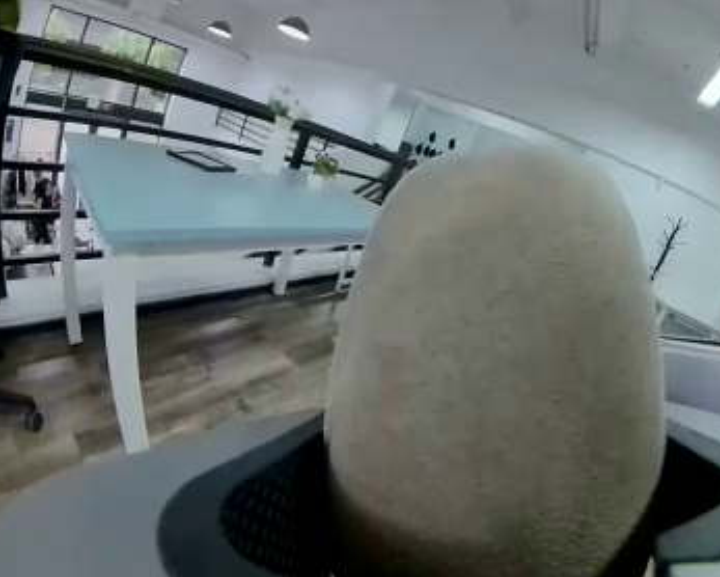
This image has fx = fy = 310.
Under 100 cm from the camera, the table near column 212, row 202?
Yes.
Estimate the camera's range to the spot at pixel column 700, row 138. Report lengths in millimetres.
I'd say 1940 mm.
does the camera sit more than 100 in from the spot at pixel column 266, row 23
Yes.
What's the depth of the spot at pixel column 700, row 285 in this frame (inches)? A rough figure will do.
It's 87 in away.
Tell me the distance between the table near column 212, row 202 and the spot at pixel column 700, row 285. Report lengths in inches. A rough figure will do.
175 in or so.
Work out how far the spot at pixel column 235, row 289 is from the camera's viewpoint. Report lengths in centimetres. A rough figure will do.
About 184 cm.
